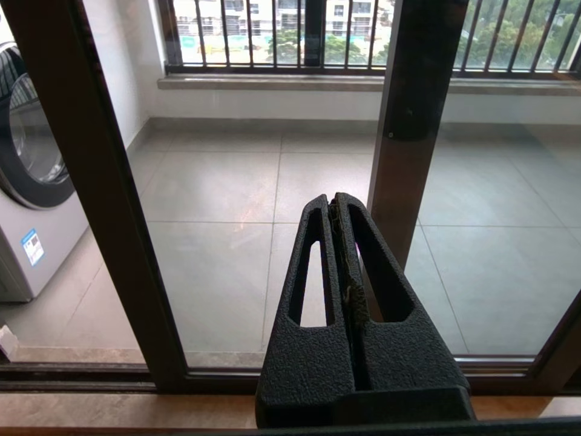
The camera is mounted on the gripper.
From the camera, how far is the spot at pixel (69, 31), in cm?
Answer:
48.1 centimetres.
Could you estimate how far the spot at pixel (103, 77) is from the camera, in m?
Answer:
0.518 metres.
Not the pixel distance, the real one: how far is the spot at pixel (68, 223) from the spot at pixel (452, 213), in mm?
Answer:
1262 millimetres.
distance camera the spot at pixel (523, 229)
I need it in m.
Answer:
0.685 metres.
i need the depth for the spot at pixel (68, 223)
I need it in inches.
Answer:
53.8 inches.
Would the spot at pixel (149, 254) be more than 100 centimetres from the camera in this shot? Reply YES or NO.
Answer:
NO.
